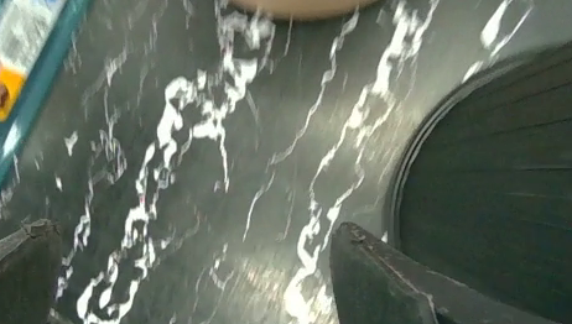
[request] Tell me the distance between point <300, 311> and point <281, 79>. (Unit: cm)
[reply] 16.9 cm
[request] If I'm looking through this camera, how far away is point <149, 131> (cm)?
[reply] 41.1 cm
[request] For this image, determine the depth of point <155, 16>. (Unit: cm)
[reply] 41.4 cm
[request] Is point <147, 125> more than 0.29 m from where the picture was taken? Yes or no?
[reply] Yes
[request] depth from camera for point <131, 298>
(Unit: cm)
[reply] 40.7 cm
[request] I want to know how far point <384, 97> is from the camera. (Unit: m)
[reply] 0.389 m
